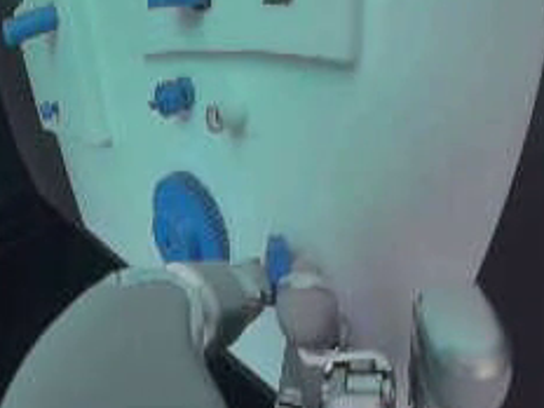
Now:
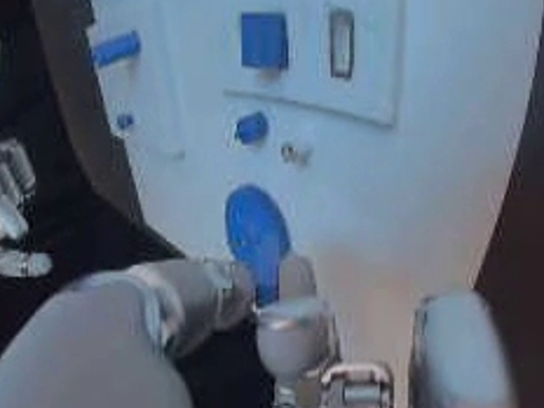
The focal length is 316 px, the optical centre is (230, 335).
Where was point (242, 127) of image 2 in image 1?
[163, 95]
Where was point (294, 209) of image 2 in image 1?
[230, 196]
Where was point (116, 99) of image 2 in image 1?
[41, 86]
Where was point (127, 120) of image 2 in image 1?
[52, 108]
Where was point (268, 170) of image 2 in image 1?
[197, 148]
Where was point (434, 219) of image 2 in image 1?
[415, 194]
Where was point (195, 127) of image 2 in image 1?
[118, 107]
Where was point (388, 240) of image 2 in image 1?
[350, 227]
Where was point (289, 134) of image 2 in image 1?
[216, 96]
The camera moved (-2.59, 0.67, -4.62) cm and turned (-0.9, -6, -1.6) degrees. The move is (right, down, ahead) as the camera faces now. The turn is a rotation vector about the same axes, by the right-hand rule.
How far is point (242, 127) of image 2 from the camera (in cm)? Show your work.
Same point in image 1: (163, 95)
Lens distortion: too large to triangulate
Depth by eye ~ 18.6 cm
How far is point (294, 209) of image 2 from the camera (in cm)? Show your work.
Same point in image 1: (230, 196)
Lens distortion: too large to triangulate
Depth by eye ~ 21.8 cm
